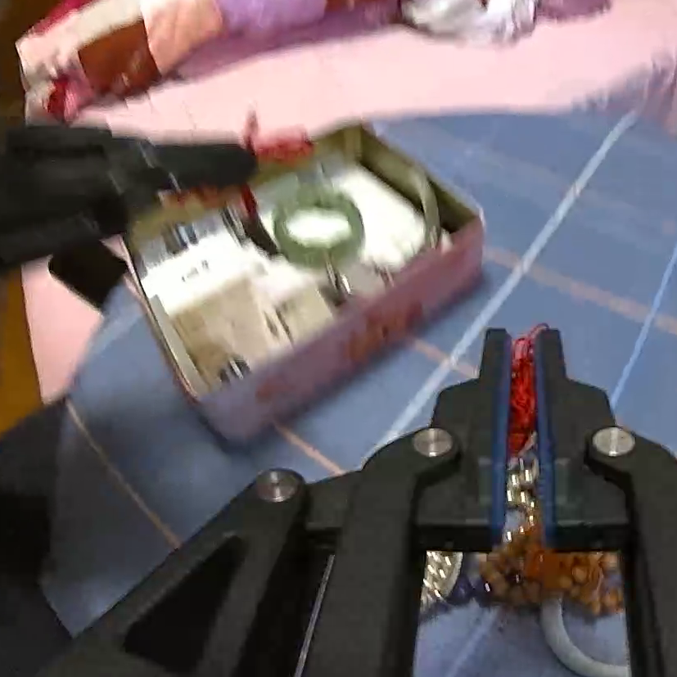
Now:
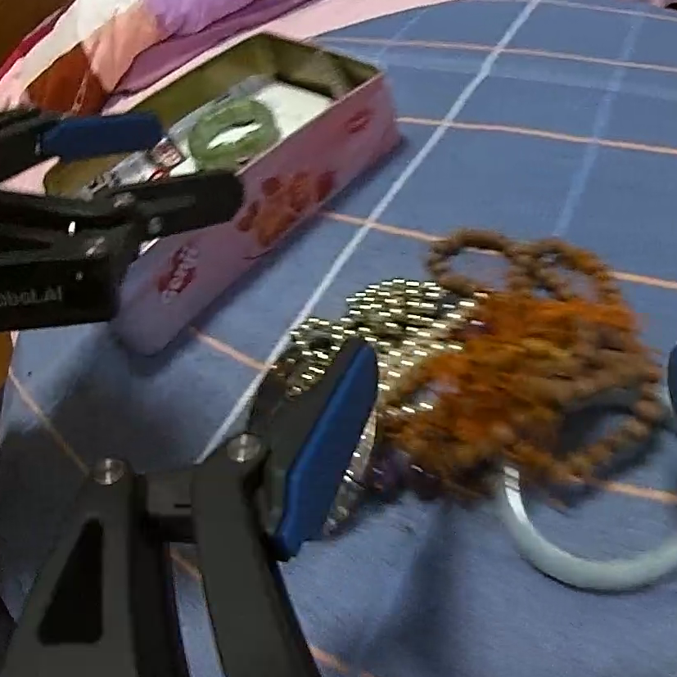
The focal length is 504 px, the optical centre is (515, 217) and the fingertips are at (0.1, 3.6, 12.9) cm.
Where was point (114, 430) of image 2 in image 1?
[196, 501]
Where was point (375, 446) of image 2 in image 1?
[460, 571]
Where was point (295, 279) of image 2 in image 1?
[380, 404]
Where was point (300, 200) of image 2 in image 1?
[389, 327]
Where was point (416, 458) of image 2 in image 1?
[487, 580]
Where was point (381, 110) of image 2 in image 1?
[472, 253]
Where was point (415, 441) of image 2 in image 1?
[497, 574]
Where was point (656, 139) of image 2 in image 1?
out of view
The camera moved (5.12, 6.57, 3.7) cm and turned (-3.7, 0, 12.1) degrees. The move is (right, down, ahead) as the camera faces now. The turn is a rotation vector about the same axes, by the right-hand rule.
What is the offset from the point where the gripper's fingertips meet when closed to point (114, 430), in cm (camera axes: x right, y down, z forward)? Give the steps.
In image 1: (196, 501)
Lens distortion: too large to triangulate
Depth by eye ≈ 15.2 cm
Right of the camera ≈ -17.5 cm
Down from the camera ≈ 9.3 cm
From the fingertips = (right, down, depth) - fingertips = (-17.5, 9.3, 15.2) - (0.1, 3.6, 12.9) = (-17.6, 5.7, 2.3) cm
Between the fingers? no
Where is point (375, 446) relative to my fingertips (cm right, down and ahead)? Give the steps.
In image 1: (460, 571)
Lens distortion: too large to triangulate
Depth by eye ≈ 14.2 cm
Right of the camera ≈ -4.4 cm
Down from the camera ≈ 7.2 cm
From the fingertips = (right, down, depth) - fingertips = (-4.4, 7.2, 14.2) - (0.1, 3.6, 12.9) = (-4.5, 3.6, 1.3) cm
Between the fingers? no
